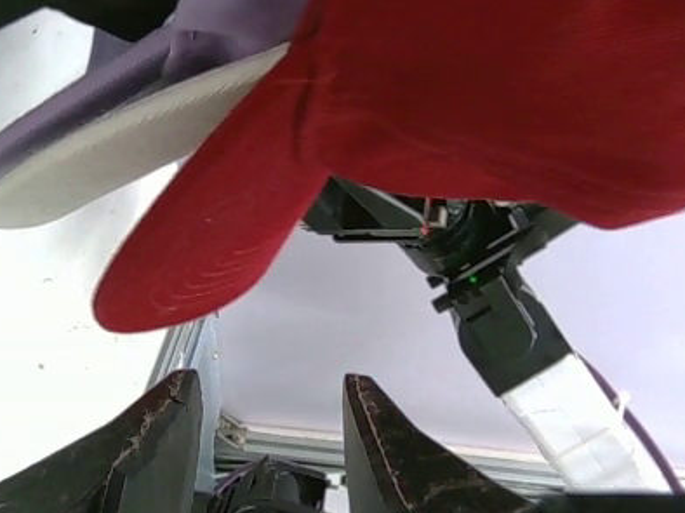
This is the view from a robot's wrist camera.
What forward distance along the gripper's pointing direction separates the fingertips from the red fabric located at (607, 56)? I'd say 0.012 m.
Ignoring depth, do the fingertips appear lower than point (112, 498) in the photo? No.
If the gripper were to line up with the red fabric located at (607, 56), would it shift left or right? Right, judging by the image.
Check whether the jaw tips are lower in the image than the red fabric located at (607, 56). Yes.
